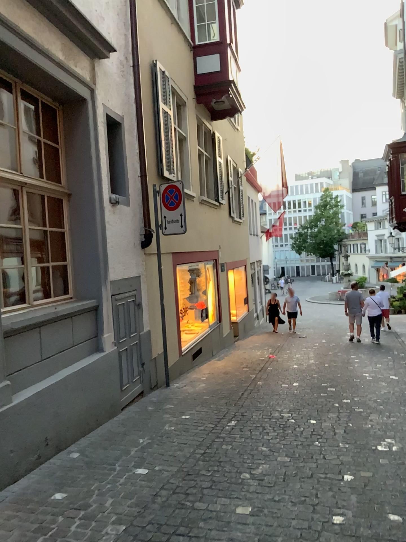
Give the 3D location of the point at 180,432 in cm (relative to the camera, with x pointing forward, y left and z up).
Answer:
(466, 23, -172)

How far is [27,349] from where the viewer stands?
388cm

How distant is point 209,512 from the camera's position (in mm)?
2994

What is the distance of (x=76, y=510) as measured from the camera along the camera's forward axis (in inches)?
120

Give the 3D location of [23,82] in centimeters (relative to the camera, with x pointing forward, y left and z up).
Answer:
(457, 181, 184)

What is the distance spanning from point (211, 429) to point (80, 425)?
1.33 m

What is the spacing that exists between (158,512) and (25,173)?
3.45 metres

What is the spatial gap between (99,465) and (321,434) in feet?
7.01

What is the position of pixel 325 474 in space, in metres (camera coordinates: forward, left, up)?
(3.52, -0.96, -1.63)

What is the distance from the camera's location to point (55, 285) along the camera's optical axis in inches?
194

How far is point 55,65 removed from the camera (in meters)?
4.42

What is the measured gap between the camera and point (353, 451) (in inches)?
158

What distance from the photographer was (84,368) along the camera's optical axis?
4.67 metres

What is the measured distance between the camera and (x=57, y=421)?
13.5 feet

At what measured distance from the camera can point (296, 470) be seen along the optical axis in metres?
3.61
